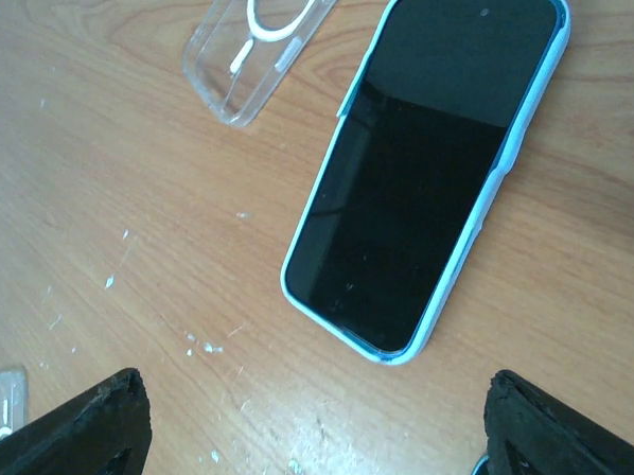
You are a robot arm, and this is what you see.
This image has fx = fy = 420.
vertical distance from gripper axis to the light-blue case @ column 560, row 38 (gripper frame) (cm)? No need to be exact.

7 up

How far the fingers are from the phone @ column 454, row 73 (cm)? No need to be exact. Just the number.

13

Advance the TCP 14 centimeters along its approach direction: would it remain short of the light-blue case @ column 560, row 38?

no

How far do I shift left or right to line up with the light-blue case @ column 560, row 38 (cm)? No need to be exact.

8 to the right

